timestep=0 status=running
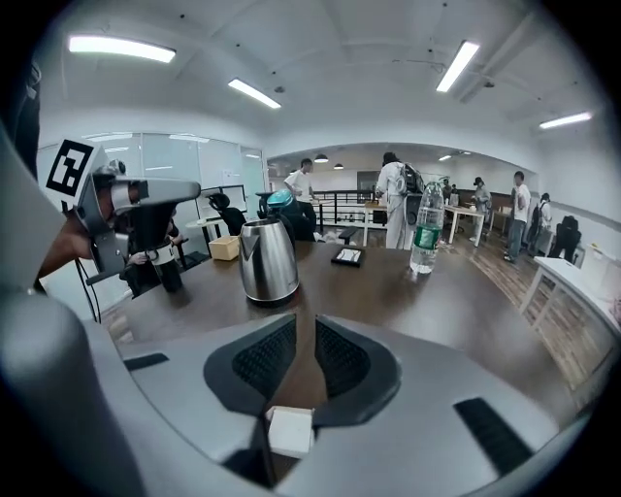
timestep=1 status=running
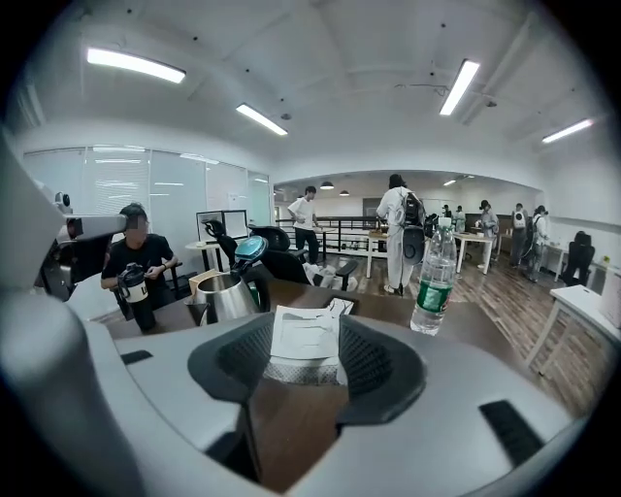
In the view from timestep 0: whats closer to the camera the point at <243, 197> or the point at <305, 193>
the point at <243, 197>

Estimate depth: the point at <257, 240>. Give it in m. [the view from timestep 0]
~0.30 m

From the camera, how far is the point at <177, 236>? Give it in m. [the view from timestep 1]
~2.07 m

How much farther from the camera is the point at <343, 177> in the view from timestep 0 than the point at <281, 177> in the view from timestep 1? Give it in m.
1.12 m

